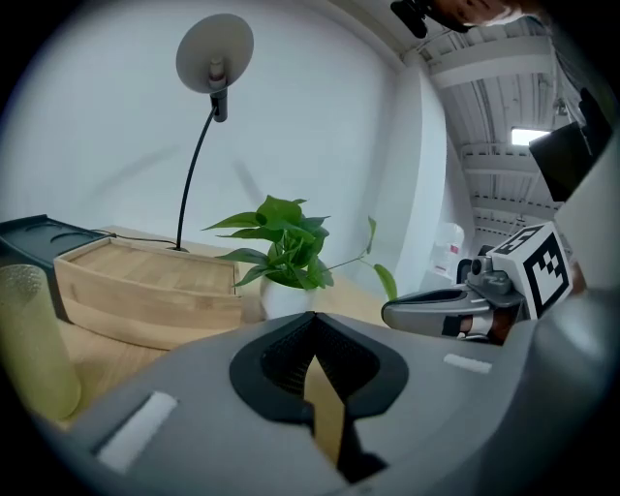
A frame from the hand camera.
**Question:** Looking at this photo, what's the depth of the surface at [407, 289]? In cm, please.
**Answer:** 85.2 cm

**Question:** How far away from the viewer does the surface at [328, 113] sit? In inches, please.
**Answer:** 23.4 in

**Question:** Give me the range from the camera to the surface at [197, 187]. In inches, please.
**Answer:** 17.2 in

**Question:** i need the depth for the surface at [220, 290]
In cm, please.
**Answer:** 13.7 cm

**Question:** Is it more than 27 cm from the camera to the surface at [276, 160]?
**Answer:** yes

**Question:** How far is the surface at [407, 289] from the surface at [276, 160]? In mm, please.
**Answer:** 1057 mm

